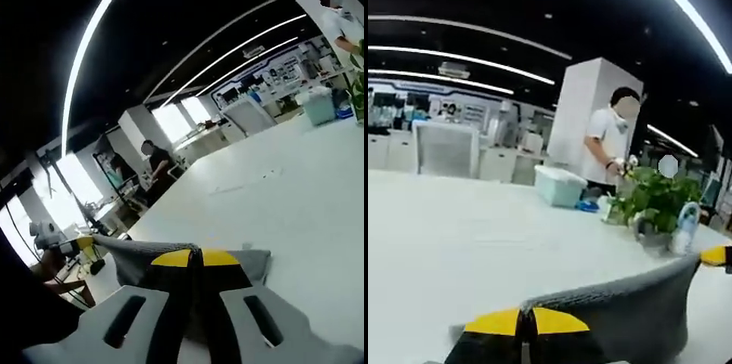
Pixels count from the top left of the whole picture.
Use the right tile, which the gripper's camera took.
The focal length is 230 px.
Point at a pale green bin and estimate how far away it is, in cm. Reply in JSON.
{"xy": [560, 186], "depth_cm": 96.5}
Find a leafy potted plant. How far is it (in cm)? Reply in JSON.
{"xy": [658, 201], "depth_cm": 77.3}
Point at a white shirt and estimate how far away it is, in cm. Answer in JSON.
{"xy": [610, 141], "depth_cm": 173.2}
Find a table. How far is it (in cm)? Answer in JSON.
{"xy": [403, 255], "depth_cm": 40.2}
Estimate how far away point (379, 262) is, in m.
0.354
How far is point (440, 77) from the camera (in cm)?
468.1
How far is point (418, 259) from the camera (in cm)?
40.8
